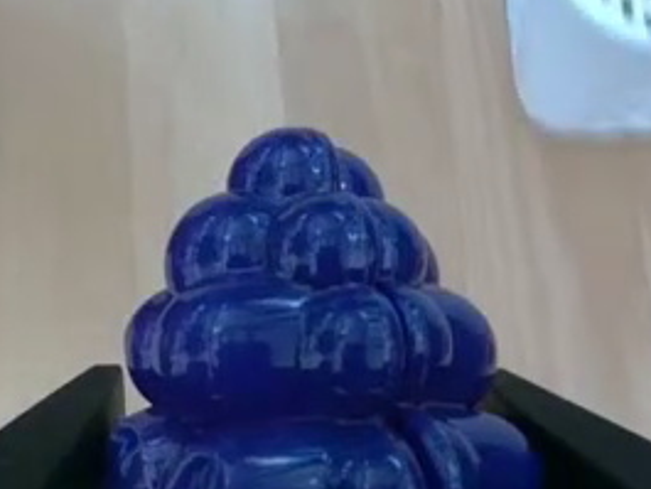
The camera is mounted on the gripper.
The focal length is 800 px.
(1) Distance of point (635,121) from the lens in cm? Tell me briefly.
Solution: Somewhere near 21.4 cm.
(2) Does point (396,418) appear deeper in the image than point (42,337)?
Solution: No
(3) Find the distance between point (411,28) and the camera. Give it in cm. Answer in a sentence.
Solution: It's roughly 23.4 cm from the lens.
